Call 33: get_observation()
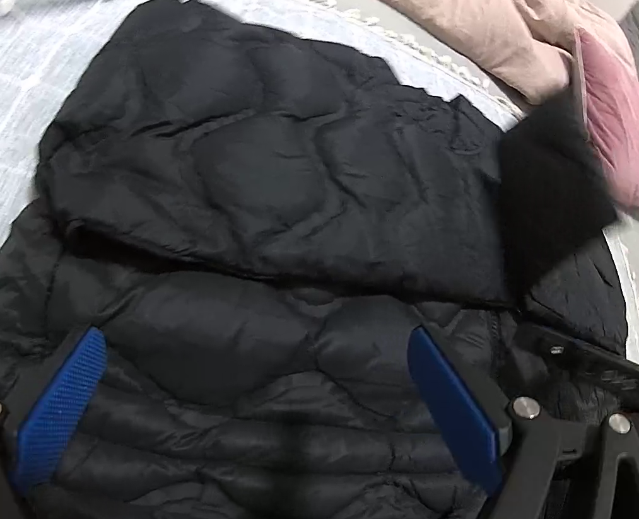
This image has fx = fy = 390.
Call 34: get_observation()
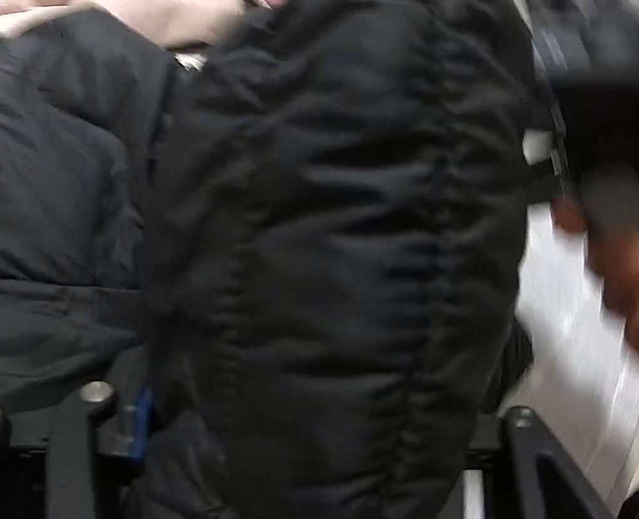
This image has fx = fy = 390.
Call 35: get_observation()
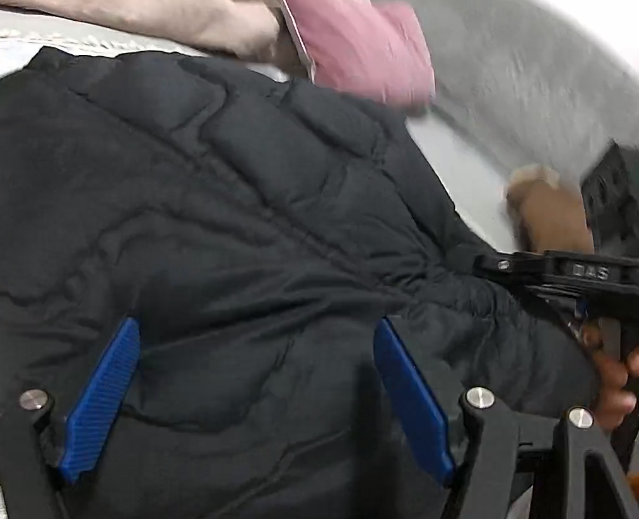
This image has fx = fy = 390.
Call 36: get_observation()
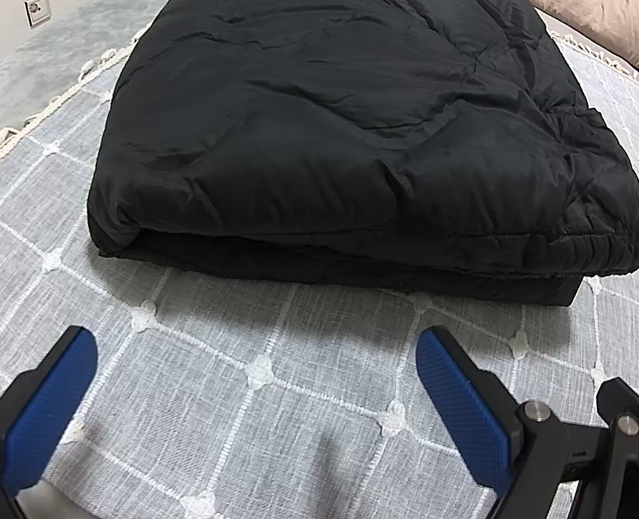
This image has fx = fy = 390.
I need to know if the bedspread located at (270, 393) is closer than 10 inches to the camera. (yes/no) yes
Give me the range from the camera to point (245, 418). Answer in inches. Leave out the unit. 7.1
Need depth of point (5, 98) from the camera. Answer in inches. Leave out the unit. 9.9
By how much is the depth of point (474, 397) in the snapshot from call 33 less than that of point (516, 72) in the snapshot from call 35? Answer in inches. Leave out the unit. 45.7
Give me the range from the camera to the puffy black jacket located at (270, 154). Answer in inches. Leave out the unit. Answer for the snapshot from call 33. 7.7
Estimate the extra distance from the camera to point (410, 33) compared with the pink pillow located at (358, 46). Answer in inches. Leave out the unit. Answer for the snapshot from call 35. 10.7
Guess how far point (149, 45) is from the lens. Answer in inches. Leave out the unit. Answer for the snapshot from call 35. 23.2
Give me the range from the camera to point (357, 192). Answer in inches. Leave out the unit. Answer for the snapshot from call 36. 6.0
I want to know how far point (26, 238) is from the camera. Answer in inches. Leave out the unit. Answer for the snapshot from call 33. 5.4
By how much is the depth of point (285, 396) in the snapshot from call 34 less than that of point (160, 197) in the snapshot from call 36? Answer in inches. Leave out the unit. 3.6
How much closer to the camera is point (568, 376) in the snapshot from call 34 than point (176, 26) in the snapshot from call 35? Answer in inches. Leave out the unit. 17.2
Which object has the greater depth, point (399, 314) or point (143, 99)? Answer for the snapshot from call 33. point (399, 314)
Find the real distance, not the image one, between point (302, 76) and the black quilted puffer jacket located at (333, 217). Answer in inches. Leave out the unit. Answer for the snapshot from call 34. 1.0
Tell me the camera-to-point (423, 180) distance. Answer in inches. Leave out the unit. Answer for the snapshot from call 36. 6.0
